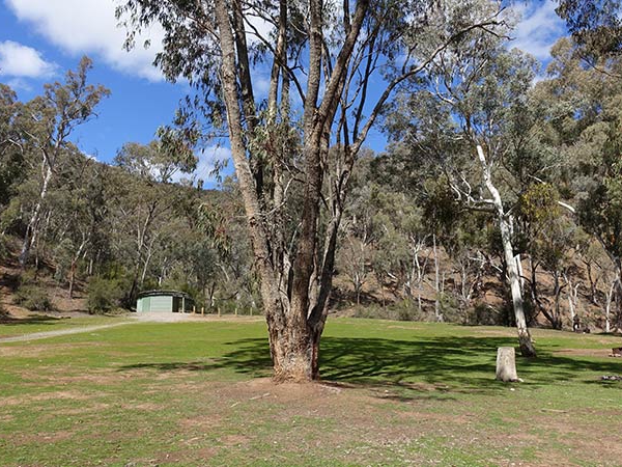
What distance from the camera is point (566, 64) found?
47.9m

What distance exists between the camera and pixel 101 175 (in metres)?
49.7

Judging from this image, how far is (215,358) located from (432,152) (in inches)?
449

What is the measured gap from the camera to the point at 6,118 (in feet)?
151

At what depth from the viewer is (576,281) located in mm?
48352

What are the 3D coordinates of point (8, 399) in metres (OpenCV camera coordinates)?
(-4.47, 2.45, 7.55)

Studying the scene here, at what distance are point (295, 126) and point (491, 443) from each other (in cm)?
703

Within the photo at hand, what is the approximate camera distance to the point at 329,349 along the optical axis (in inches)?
678

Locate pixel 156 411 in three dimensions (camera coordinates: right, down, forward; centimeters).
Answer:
(-206, 236, 682)

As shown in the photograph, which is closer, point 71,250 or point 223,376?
point 223,376

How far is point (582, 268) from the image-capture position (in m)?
50.5

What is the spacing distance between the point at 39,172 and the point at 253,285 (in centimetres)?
2463

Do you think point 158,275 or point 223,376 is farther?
point 158,275

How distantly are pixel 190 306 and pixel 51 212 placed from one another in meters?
17.6

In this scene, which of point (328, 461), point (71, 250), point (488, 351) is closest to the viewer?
point (328, 461)

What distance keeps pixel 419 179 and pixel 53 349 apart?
14.6 m

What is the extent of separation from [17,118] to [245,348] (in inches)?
1595

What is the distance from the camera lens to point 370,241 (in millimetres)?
58172

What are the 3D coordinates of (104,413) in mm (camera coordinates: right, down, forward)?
(-2689, 2338, 6655)

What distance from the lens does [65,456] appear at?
4.63 m

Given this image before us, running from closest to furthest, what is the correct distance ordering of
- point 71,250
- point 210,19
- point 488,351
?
point 210,19, point 488,351, point 71,250

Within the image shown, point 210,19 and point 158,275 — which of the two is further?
point 158,275

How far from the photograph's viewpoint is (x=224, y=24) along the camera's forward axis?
963cm
